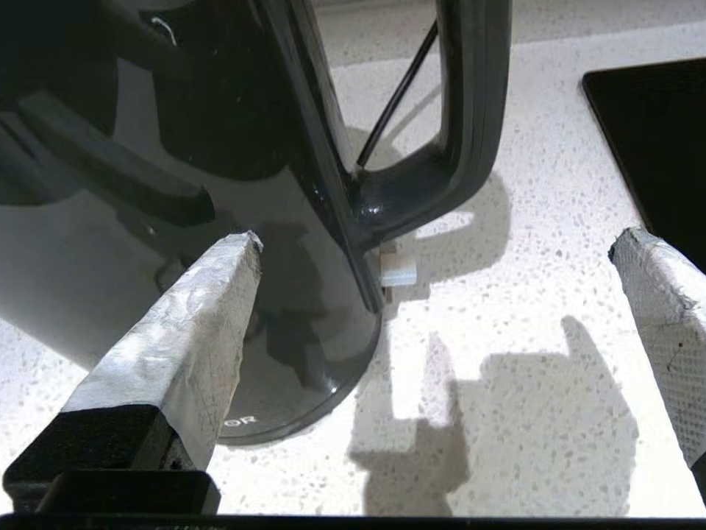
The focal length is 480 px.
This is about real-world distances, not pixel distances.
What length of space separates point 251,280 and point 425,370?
15.5 centimetres

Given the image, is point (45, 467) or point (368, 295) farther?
point (368, 295)

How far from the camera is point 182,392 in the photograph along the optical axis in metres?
0.089

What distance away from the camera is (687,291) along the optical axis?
0.096 metres

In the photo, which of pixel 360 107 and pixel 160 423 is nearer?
pixel 160 423

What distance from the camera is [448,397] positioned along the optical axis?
0.247m

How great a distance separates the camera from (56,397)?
0.286m

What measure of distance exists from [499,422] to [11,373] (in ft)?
0.930

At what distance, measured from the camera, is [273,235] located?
0.531ft

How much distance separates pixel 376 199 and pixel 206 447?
0.114 metres

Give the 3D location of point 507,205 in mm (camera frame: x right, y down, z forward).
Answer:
(103, -40, 310)

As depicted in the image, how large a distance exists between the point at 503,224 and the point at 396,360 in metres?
0.114

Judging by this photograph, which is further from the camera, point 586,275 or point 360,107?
point 360,107

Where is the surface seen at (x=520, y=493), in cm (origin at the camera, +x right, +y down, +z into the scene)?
(7.8, 10.6, 21.5)

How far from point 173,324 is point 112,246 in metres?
0.061

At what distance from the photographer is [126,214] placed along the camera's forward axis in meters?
0.140

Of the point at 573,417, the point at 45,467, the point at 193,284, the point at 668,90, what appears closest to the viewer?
the point at 45,467

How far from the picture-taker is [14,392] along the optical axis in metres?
0.292

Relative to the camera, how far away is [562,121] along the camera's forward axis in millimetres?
342

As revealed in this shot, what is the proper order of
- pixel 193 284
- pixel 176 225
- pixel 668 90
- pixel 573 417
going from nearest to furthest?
pixel 193 284, pixel 176 225, pixel 573 417, pixel 668 90

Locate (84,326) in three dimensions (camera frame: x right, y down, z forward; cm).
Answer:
(-9.2, 2.1, 17.4)

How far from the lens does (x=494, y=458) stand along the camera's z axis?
0.226 m

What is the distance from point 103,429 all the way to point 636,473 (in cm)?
22.7
